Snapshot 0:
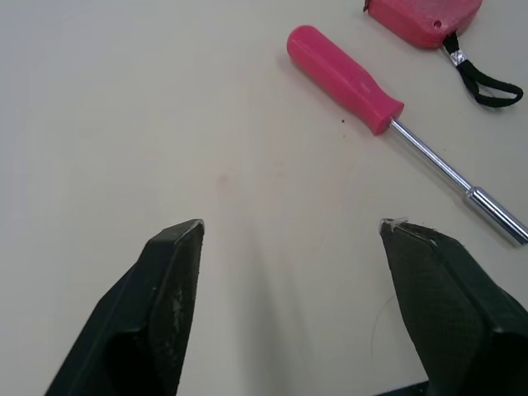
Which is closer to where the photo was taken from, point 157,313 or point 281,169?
Point 157,313.
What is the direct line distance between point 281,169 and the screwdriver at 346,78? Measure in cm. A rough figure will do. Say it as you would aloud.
Seven centimetres.
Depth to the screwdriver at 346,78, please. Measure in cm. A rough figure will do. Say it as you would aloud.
Nineteen centimetres.
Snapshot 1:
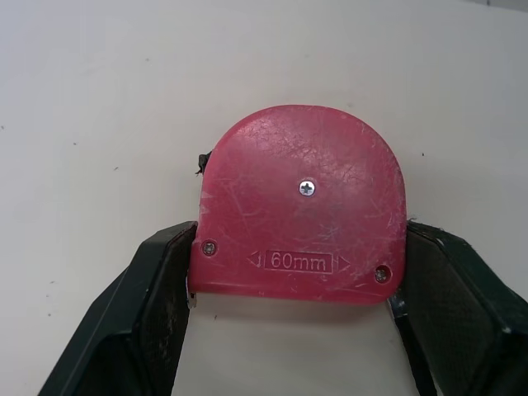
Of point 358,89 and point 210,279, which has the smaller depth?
Point 210,279.
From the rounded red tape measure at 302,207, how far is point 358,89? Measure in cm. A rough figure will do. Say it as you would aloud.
Six centimetres.
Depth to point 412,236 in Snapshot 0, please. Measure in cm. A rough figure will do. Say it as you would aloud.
Eight centimetres.
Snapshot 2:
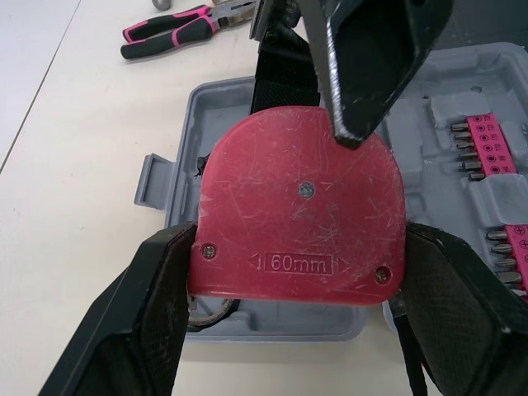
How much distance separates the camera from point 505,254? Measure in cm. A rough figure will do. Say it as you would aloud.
Seventeen centimetres.
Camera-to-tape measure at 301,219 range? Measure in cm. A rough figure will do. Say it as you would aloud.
Nine centimetres.
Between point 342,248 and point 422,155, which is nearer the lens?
Point 342,248.
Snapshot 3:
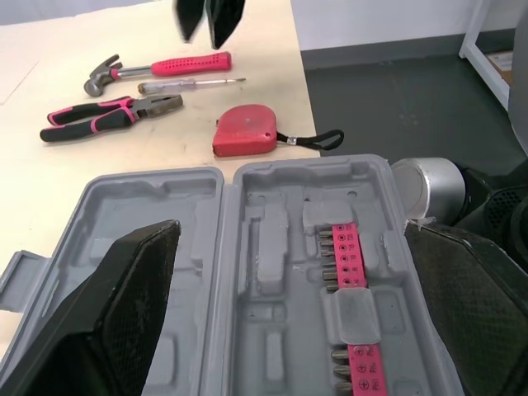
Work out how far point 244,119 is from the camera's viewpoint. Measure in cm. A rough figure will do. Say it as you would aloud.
Thirty centimetres.
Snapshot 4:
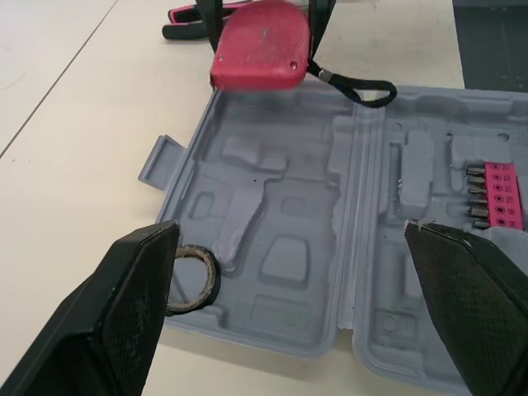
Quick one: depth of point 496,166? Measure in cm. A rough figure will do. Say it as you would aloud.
Twenty centimetres.
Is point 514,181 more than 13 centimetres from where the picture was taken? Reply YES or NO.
YES.
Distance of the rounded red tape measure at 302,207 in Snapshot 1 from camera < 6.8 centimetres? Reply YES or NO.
NO.
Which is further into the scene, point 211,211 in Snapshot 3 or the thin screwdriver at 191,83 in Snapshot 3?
The thin screwdriver at 191,83 in Snapshot 3.
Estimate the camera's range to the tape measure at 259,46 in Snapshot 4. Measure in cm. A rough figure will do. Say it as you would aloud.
Nineteen centimetres.
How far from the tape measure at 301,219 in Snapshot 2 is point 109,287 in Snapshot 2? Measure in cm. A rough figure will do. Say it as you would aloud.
Five centimetres.
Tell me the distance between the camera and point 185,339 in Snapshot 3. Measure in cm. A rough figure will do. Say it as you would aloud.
Twenty centimetres.
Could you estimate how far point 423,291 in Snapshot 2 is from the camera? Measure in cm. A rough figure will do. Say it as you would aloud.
Eight centimetres.
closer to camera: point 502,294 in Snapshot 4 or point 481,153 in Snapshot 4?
Point 502,294 in Snapshot 4.
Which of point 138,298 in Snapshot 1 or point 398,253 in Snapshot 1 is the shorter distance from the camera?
Point 138,298 in Snapshot 1.
